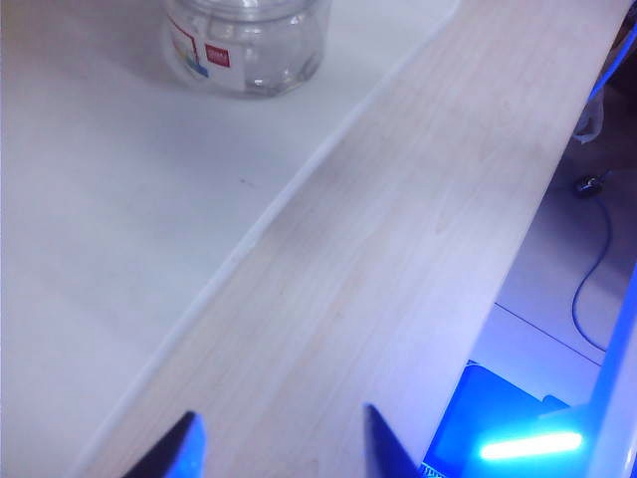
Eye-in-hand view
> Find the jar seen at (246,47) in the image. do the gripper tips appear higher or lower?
lower
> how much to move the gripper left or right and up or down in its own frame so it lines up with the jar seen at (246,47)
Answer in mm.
left 38 millimetres, up 51 millimetres
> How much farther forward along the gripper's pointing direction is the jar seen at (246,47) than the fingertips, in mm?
roughly 208 millimetres
